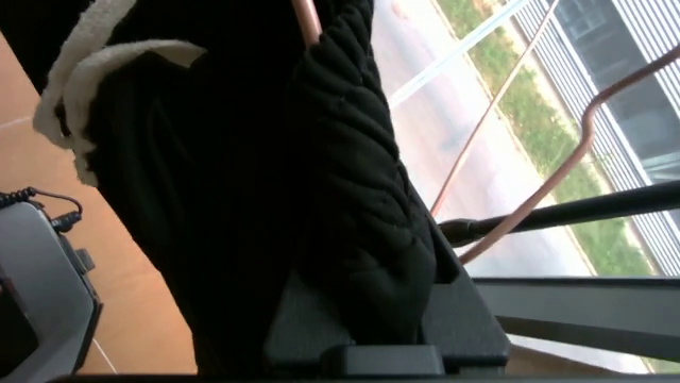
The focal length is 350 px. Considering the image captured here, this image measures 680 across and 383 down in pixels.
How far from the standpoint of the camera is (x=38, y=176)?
0.803m

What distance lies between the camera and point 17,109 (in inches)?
32.10

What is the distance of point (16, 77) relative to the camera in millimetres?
836

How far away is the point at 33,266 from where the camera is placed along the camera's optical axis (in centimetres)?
65.7

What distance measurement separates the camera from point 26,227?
0.630 m

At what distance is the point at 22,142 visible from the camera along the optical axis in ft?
2.627

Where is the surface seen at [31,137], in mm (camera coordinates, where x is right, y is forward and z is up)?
(-735, 817, 132)

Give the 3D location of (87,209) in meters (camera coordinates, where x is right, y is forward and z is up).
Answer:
(-0.610, 0.834, -0.040)

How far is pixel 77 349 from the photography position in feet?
2.210

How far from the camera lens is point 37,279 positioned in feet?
2.157

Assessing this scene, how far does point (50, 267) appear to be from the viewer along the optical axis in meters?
0.673

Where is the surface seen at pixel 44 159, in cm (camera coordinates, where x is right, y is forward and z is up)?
(-70.0, 81.3, 8.0)
